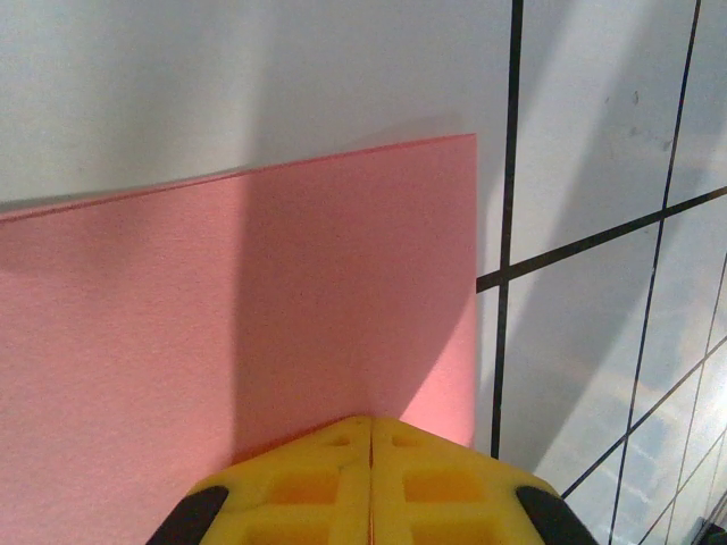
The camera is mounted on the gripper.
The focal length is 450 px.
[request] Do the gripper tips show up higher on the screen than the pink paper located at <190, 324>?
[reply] no
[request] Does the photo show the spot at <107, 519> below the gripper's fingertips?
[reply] yes
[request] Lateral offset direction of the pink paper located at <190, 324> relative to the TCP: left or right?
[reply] left
